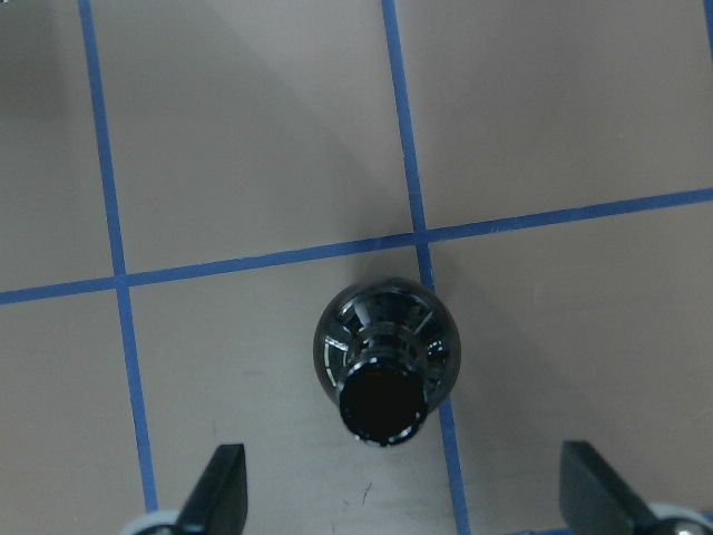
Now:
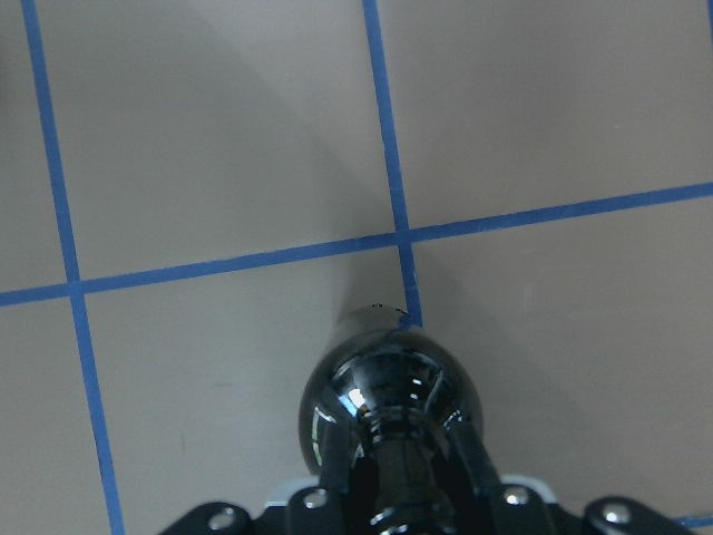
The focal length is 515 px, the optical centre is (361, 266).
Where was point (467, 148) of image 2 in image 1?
[481, 156]
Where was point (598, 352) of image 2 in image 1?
[606, 348]
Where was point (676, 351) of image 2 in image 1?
[683, 348]
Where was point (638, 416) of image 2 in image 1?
[646, 410]
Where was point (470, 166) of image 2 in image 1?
[484, 172]
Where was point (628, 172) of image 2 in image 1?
[634, 177]
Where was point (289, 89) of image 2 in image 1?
[317, 102]
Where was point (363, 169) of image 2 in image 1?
[384, 175]
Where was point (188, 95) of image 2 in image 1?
[226, 107]
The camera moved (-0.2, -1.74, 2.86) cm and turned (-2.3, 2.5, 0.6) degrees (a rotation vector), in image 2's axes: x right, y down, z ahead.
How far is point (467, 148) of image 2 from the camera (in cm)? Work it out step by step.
Match in image 1: (481, 156)
Lens distortion: small
Corrected for the turn = (481, 156) rotated by (2.3, -2.5, -0.6) degrees = (457, 134)
Shift in y = 134 − 148 = -14 px
Pixels from centre = 134 − 266 = -132 px
Depth = (focal length × move down − pixels from centre × move ahead) ÷ shift = (515 × (-1.74) − (-132) × 2.86) ÷ (-14) = (-896.1 − (-377.52)) ÷ (-14) = -518.58 ÷ (-14) = 37.0 cm
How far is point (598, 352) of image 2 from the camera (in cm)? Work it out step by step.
Match in image 1: (606, 348)
Lens distortion: small
Corrected for the turn = (606, 348) rotated by (2.3, -2.5, -0.6) degrees = (578, 323)
Shift in y = 323 − 352 = -29 px
Pixels from centre = 323 − 266 = 57 px
Depth = (focal length × move down − pixels from centre × move ahead) ÷ shift = (515 × (-1.74) − 57 × 2.86) ÷ (-29) = (-896.1 − 163.02) ÷ (-29) = -1059.12 ÷ (-29) = 36.5 cm
